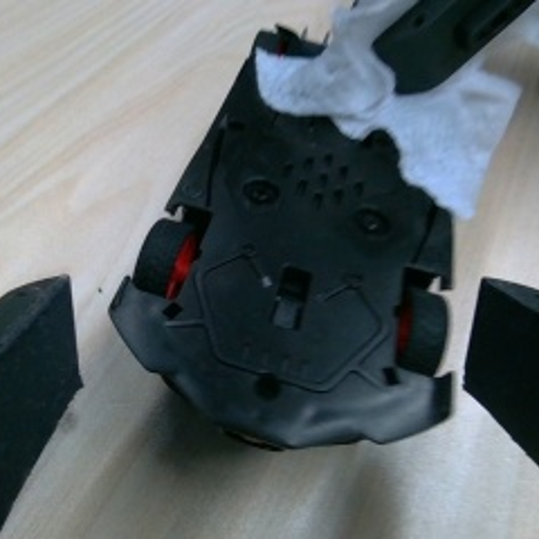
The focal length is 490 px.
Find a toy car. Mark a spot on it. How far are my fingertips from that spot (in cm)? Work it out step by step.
Where the fingertips would meet: at (273, 297), depth ≈ 11.2 cm
Toy car: at (277, 308), depth ≈ 8.6 cm
Forward = object depth − fingertip depth = 8.6 − 11.2 = -2.6 cm
Right of the fingertips ≈ -0.2 cm
Down from the fingertips ≈ 0.0 cm
Straight-line distance = √(forward² + right² + down²) = √((-2.6)² + (-0.2)² + 0.0²) = 2.6 cm
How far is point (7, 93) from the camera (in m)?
0.187
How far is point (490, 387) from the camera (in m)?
0.088
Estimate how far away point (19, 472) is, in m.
0.072
